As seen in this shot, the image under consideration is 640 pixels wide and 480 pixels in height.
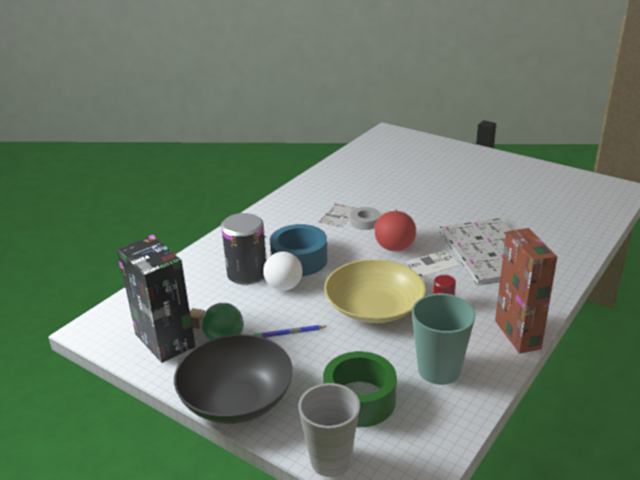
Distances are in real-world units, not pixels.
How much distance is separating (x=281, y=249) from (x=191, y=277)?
0.566 feet

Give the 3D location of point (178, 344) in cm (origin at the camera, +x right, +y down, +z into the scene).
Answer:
(-21.9, 16.1, 111.3)

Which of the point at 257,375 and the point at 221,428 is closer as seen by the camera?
the point at 221,428

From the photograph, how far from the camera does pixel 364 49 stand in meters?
3.745

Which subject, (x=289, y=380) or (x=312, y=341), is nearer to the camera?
(x=289, y=380)

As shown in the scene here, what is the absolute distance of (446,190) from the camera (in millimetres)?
1555

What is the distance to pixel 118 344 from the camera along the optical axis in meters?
1.150

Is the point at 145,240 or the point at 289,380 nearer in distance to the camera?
the point at 289,380

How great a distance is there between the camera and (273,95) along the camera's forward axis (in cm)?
391.8

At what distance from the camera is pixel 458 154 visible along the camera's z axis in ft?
5.595

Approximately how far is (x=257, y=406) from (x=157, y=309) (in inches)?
8.08

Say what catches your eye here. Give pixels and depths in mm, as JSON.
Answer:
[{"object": "ball", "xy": [283, 271], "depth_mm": 1219}]

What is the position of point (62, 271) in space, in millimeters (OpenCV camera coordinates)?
(-1079, 132, 3021)

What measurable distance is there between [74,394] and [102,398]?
0.101 meters

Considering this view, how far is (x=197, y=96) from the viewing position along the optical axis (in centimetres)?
395.6

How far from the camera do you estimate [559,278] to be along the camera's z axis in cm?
126.7

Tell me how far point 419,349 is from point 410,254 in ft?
1.118

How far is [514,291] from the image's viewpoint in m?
1.083
